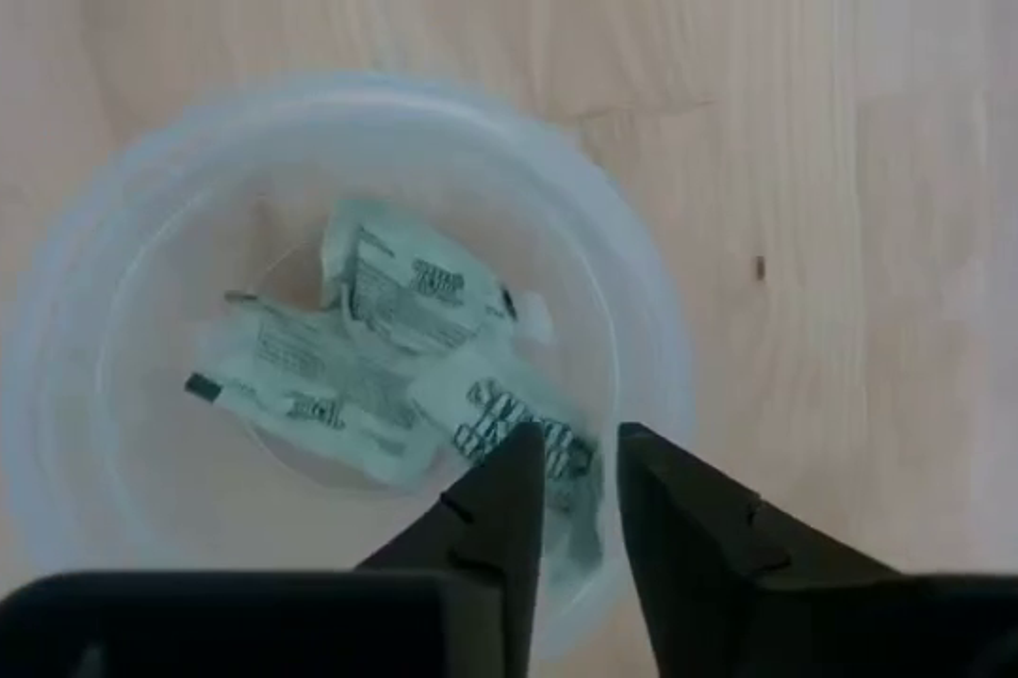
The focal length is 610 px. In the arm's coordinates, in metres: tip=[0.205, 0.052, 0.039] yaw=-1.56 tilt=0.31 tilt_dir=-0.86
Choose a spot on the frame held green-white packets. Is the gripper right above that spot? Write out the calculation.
Frame held green-white packets: pixel (355, 358)
Where the gripper would land: (576, 442)
Offset right in the picture ≈ -0.039 m
Offset up in the picture ≈ 0.013 m
Picture right, in the arm's axes = (cos(yaw), sin(yaw)) = (cos(-1.56), sin(-1.56)) = (0.011, -1.000)
Picture up, in the arm's axes = (-sin(yaw), cos(yaw)) = (1.000, 0.011)
Move = offset right × picture right + offset up × picture up = -0.039 × (0.011, -1.000) + 0.013 × (1.000, 0.011) = (0.013, 0.039) m
New position = tip + move = (0.205, 0.052) + (0.013, 0.039) = (0.218, 0.091) m
Distance to move = √(0.013² + 0.039²) = 0.041 m
Lined up (within 0.02 m)? 0.041 ≥ 0.02, so no
